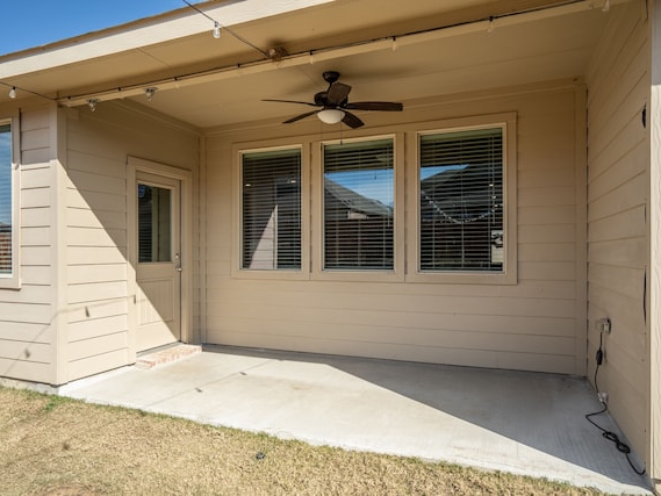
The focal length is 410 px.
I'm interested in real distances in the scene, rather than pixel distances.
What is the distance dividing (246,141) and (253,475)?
380 centimetres

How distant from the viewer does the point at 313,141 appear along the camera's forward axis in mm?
4694

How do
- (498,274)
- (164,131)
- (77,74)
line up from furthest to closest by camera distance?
1. (164,131)
2. (498,274)
3. (77,74)

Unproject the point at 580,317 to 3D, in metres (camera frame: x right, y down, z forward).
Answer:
(2.23, 0.62, 3.64)

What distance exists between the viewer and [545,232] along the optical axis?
377 centimetres

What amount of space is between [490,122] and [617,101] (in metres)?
1.33

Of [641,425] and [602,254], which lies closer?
[641,425]

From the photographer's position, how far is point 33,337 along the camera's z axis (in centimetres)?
369

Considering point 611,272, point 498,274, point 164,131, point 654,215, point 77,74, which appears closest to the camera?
point 654,215

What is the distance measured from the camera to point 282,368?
4.15m

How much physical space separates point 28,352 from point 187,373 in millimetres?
1355

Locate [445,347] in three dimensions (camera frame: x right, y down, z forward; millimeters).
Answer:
(1151, 998, 4106)

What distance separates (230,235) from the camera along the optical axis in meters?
5.09

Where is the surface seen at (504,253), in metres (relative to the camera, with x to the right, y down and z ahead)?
(1.66, 0.06, 3.91)

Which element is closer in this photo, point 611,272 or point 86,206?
point 611,272

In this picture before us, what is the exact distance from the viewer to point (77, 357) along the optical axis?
369 centimetres

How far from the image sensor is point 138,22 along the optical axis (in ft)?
9.40

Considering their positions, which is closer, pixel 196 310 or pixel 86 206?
pixel 86 206

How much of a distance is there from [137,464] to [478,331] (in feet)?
9.93

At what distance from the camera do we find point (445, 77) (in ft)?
12.0

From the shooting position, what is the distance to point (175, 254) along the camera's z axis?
491 centimetres

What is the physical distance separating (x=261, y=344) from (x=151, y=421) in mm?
2011

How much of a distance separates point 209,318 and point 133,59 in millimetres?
3110
